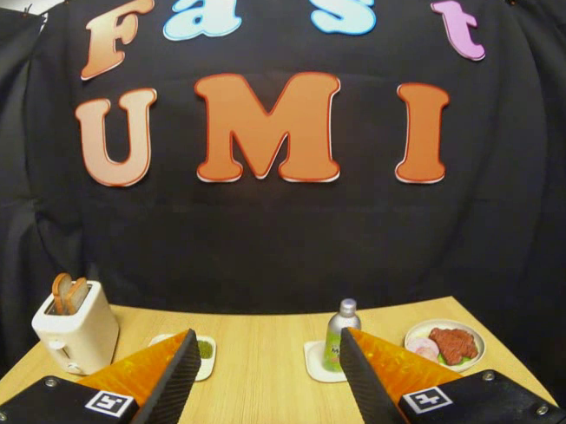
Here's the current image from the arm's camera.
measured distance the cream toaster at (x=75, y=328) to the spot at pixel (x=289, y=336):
471 millimetres
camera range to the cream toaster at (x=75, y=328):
365 millimetres
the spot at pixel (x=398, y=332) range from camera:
604 millimetres
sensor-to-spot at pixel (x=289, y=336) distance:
617 millimetres
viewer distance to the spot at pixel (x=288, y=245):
766 millimetres
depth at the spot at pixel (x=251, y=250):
775 millimetres
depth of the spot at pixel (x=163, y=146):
697 millimetres
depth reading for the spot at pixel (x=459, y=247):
762 millimetres
